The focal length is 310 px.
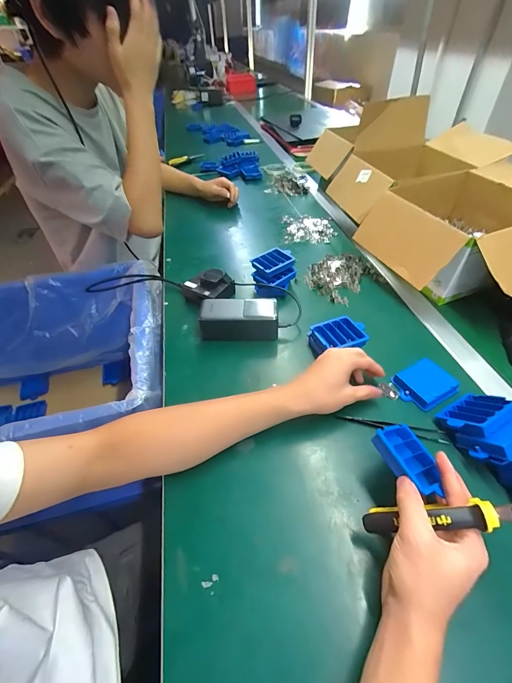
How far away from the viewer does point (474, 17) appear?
1.04m

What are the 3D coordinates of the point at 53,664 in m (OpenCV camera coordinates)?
(-0.205, 0.327, 0.313)

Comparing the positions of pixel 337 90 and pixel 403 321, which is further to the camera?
pixel 337 90

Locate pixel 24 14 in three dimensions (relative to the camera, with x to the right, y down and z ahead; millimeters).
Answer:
(-380, -536, 507)

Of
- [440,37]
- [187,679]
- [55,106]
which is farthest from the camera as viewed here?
[440,37]

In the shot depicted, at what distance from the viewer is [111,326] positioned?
2.396 feet

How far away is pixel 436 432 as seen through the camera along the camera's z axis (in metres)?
0.39

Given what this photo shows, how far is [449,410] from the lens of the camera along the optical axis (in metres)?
0.40

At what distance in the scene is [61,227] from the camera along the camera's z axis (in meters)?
0.81

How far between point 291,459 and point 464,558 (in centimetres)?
18.1

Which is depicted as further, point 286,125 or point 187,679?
point 286,125

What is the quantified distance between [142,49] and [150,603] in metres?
0.85

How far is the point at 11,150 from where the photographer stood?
55.1cm

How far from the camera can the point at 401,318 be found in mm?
536

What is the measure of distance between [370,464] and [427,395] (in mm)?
129

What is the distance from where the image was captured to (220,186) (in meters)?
0.86

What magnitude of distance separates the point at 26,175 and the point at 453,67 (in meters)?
1.50

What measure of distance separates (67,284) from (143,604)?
0.60m

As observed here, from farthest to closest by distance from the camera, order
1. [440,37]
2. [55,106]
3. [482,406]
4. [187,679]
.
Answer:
[440,37]
[55,106]
[482,406]
[187,679]

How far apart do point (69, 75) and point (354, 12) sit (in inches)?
85.05

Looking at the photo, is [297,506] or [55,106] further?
[55,106]

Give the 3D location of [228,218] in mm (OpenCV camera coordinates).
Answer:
(-76, -341, 855)

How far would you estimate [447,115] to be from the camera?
4.218 feet
